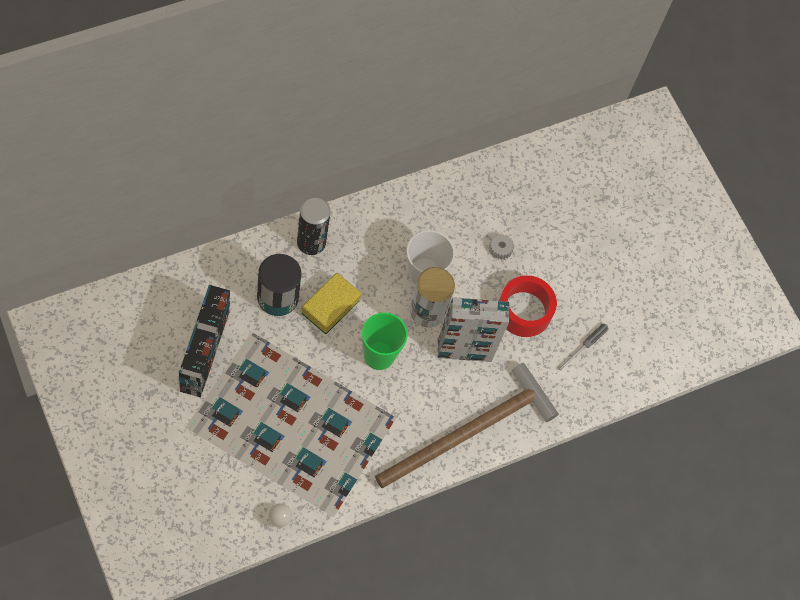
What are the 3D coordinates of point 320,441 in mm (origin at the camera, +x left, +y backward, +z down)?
(136, -2631, 243)

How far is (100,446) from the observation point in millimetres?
2587

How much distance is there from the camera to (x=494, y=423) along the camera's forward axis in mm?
2664

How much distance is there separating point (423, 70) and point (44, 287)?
2.664ft

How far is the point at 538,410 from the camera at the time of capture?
2.685 m

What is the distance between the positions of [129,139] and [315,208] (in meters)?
0.350

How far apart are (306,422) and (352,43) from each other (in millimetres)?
649

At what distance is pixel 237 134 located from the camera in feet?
8.661

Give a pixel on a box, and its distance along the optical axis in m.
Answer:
(204, 341), 2.582 m

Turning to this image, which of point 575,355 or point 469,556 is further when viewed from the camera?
point 469,556

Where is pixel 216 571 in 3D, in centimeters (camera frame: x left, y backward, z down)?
(30.2, -252.3, 44.7)

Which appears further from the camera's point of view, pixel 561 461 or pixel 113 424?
pixel 561 461

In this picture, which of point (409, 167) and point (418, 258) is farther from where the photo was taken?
point (409, 167)

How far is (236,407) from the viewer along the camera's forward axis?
264.0cm

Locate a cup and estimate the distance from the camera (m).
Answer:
[383, 340], 2.707 m

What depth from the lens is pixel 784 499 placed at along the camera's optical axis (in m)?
3.377

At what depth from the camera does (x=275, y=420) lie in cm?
263.8

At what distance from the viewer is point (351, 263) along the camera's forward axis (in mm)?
2774

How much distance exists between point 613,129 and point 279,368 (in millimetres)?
811
